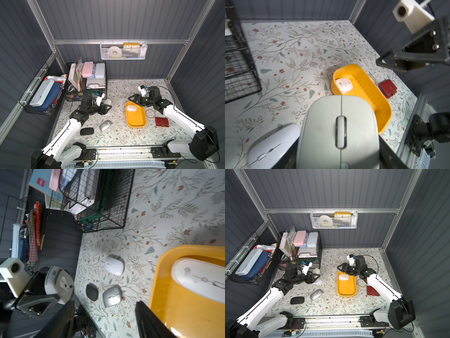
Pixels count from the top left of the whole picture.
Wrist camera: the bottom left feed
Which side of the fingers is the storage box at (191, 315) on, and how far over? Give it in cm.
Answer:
About 17.6 centimetres right, I think.
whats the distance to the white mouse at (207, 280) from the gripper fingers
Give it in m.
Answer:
About 0.192 metres.
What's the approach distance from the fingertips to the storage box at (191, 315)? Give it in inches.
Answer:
The storage box at (191, 315): 2.3 inches.
